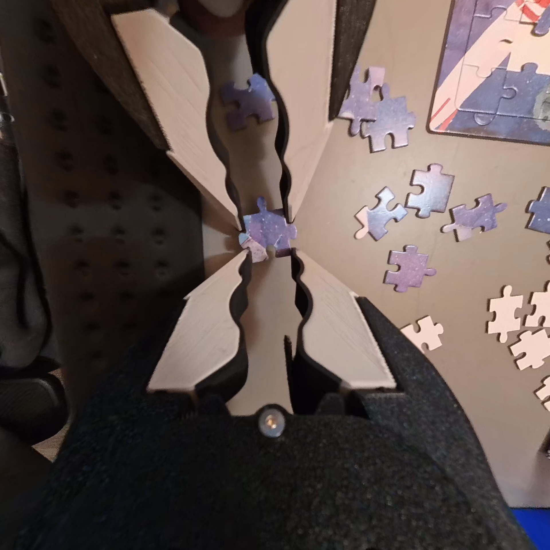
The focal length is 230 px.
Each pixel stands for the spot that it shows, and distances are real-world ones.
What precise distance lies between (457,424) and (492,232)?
19.2cm

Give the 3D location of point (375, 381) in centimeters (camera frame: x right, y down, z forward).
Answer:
(2.8, 3.0, 6.4)

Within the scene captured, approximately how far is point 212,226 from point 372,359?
0.14 metres

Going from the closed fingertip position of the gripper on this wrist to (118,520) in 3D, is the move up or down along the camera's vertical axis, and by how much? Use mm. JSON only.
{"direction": "down", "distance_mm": 57}

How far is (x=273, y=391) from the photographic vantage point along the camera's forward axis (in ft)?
0.67

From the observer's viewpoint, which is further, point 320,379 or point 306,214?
point 306,214

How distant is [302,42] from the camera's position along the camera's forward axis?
79 mm

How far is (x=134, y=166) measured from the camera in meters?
0.14

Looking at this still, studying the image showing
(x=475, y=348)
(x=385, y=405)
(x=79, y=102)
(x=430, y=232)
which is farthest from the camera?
(x=475, y=348)

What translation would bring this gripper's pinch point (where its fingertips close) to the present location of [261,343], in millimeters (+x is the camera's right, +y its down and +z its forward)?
(-11, 73, 41)

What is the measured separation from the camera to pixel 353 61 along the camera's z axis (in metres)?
0.09

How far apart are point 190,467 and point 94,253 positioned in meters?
0.15

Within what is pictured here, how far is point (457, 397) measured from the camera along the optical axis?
0.691ft

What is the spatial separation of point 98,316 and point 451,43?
30.0 centimetres

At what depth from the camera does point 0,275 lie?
162 mm

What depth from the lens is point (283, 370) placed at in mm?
199

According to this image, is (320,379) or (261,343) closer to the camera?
(320,379)

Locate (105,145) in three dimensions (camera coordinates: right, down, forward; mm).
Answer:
(-102, -77, 138)

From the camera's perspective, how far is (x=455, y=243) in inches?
7.18

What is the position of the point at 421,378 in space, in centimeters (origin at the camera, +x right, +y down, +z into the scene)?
(4.1, 2.9, 6.4)

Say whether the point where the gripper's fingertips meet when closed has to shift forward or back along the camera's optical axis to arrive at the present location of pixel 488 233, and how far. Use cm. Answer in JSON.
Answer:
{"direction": "forward", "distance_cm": 2.9}

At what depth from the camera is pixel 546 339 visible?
200 millimetres

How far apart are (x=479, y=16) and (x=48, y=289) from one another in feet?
1.09

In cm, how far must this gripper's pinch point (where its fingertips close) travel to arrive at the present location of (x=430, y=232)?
12.7

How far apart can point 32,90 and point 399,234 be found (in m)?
0.25

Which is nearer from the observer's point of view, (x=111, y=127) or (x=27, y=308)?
(x=111, y=127)

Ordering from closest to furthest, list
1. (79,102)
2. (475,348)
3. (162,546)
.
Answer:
1. (162,546)
2. (79,102)
3. (475,348)
